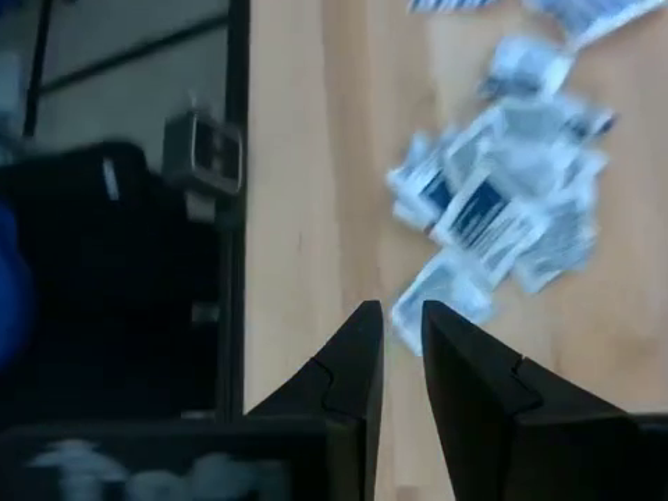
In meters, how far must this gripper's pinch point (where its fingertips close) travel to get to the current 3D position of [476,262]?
0.14

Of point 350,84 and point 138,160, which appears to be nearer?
point 350,84

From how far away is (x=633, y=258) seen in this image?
0.21 meters

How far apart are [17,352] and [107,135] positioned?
128.8 cm

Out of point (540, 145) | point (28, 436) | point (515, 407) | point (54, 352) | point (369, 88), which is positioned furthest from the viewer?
point (54, 352)

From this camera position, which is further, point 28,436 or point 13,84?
point 13,84

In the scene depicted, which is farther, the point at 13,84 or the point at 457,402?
the point at 13,84

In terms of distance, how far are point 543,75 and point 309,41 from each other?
167 millimetres

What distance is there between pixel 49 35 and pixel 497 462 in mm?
2561

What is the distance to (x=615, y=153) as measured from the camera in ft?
0.73

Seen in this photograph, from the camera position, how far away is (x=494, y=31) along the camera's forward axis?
0.27 m

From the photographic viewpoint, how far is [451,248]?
24.8 cm

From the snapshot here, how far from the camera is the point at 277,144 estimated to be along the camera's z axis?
1.049 ft

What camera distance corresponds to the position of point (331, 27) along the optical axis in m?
0.32

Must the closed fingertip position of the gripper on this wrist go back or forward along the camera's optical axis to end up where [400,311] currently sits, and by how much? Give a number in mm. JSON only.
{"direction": "forward", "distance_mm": 145}

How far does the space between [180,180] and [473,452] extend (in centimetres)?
24.9

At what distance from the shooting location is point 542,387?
0.212ft

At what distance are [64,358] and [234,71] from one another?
50.7 centimetres

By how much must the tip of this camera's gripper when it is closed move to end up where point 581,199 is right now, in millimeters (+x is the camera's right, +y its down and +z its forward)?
(102, -43, 104)

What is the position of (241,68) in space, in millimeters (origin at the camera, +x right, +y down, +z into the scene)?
(-70, -138, 351)

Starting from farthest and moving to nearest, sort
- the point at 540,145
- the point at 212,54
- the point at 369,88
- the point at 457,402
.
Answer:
the point at 212,54 → the point at 369,88 → the point at 540,145 → the point at 457,402

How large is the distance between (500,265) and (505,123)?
2.97 inches

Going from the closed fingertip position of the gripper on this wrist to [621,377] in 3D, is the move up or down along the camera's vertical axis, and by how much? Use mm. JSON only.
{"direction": "down", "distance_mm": 41}

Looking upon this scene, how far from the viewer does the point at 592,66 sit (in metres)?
0.24

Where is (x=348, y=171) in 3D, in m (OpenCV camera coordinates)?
(0.010, -0.050, 0.290)

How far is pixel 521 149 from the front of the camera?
0.734 ft

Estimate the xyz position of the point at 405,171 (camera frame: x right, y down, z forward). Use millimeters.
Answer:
(41, -45, 255)
